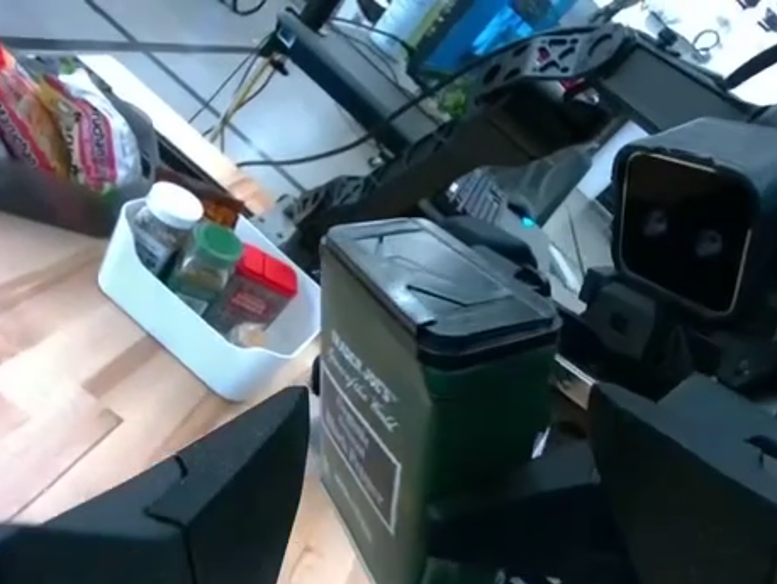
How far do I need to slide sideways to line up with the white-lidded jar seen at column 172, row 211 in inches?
Maybe 7.9 inches left.
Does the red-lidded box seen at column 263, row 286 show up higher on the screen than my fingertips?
Yes.
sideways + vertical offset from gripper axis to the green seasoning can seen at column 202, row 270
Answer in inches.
It's 7.1 inches left and 2.8 inches down.
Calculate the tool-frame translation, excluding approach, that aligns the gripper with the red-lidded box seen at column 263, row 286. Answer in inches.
Go 5.7 inches left and 4.0 inches down.
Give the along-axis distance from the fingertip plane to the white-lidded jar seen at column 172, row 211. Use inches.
14.0 inches more.
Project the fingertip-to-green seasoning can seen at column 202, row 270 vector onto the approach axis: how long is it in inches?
Something like 13.8 inches.
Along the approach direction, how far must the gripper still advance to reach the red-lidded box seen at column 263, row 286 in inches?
The red-lidded box seen at column 263, row 286 is 16.0 inches ahead.
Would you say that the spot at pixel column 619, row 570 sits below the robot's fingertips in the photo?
Yes.
